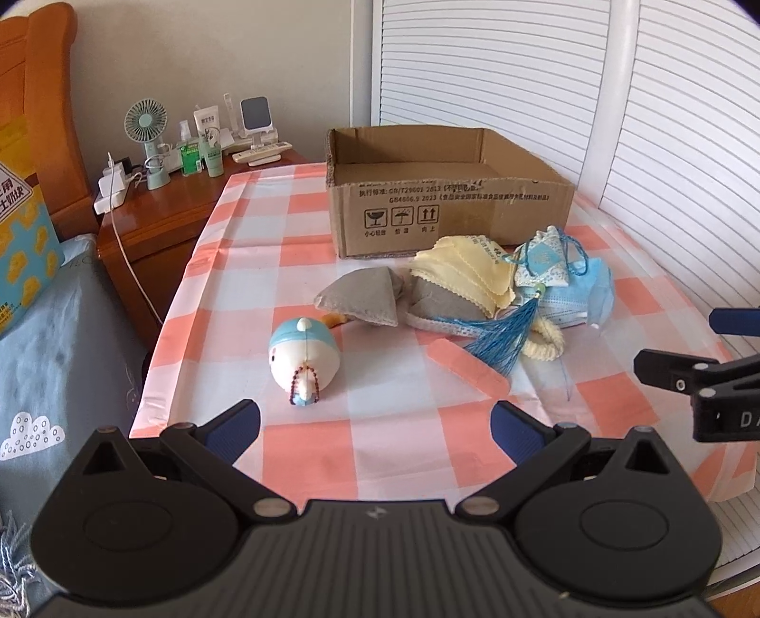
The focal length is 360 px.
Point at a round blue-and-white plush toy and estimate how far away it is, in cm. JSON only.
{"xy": [304, 355], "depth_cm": 19.9}
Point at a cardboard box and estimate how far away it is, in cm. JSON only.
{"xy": [404, 187], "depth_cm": 28.6}
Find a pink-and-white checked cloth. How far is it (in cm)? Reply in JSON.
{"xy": [397, 428], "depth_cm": 20.7}
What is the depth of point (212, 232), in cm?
37.6
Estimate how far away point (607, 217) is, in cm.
42.5
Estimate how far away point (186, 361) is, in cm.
23.5
